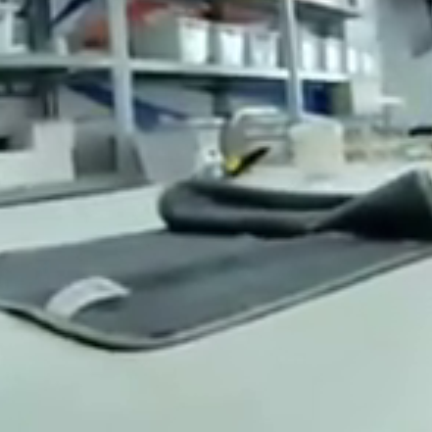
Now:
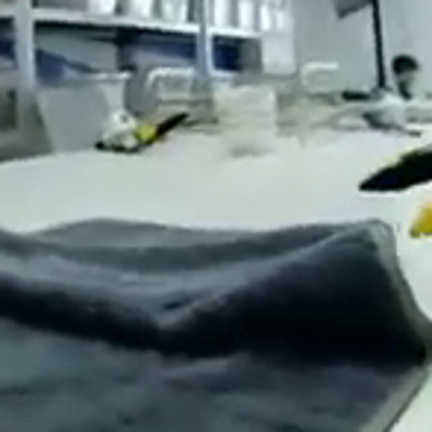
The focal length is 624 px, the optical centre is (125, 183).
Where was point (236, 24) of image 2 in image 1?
[325, 69]
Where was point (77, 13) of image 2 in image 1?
[172, 63]
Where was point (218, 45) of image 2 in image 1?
[309, 90]
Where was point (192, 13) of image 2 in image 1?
[281, 59]
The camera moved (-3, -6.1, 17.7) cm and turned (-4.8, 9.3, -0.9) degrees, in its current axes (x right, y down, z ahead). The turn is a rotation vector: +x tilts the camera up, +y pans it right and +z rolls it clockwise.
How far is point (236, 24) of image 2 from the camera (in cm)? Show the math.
In image 1: (325, 69)
Lens distortion: too large to triangulate
Depth ≈ 435.4 cm
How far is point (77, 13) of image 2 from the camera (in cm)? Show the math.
In image 1: (172, 63)
Lens distortion: too large to triangulate
Depth ≈ 298.7 cm
